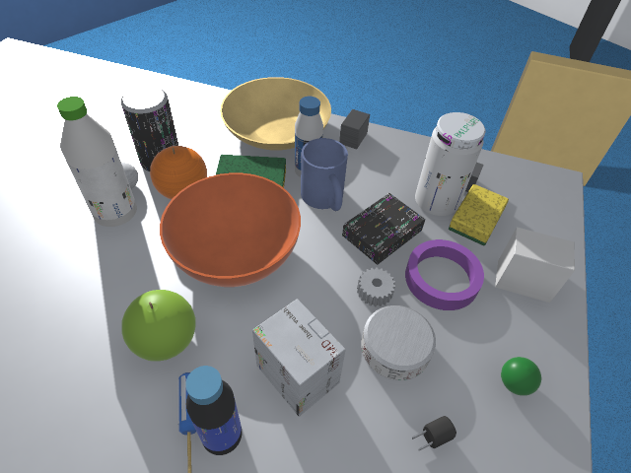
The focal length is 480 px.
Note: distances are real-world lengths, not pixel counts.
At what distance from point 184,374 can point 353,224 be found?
0.985 feet

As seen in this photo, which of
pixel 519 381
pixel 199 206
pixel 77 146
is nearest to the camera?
pixel 519 381

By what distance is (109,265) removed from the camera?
25.75 inches

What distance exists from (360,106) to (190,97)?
152.5 centimetres

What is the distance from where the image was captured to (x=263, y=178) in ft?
2.21

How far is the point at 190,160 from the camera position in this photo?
691mm

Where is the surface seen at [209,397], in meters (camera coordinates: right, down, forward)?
(-0.089, 0.135, 0.405)

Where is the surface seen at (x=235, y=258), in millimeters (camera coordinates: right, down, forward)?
(-111, 31, 664)

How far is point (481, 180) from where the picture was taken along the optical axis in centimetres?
78.8

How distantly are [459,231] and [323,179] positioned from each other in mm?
213

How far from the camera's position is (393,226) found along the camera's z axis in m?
0.68

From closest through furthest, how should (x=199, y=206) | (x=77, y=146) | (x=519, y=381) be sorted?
(x=519, y=381) → (x=77, y=146) → (x=199, y=206)

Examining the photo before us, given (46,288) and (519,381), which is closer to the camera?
(519,381)

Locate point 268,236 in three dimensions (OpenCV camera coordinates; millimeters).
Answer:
(-67, -1, 686)

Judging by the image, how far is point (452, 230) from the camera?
71.3 cm

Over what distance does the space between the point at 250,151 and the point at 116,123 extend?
0.25 metres

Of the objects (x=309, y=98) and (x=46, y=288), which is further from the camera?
(x=309, y=98)

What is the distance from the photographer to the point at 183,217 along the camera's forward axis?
66.4 centimetres

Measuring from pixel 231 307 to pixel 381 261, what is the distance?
21.4 centimetres

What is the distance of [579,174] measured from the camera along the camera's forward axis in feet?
2.65

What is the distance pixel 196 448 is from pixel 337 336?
20.4 cm

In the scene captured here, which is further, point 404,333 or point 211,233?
point 211,233

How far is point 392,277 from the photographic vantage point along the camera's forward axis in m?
0.63
